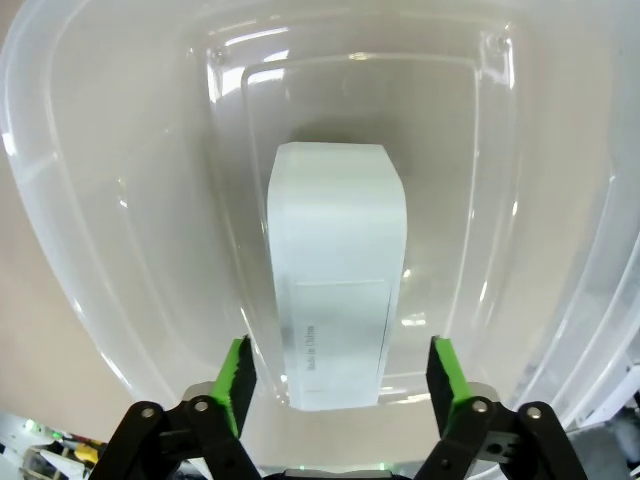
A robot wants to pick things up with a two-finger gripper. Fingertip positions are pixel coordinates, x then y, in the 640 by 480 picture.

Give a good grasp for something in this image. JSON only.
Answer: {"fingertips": [[261, 287], [406, 286]]}

